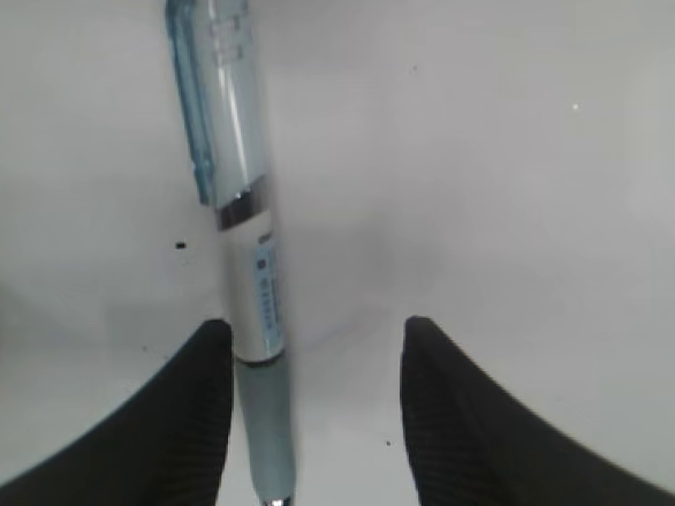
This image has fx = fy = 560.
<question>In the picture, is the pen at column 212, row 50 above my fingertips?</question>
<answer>Yes.</answer>
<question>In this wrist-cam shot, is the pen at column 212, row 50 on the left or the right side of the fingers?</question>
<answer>Left.</answer>
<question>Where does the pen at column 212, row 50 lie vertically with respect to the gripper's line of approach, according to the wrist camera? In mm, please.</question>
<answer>Up by 63 millimeters.</answer>
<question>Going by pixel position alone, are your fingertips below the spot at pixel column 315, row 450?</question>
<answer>No.</answer>
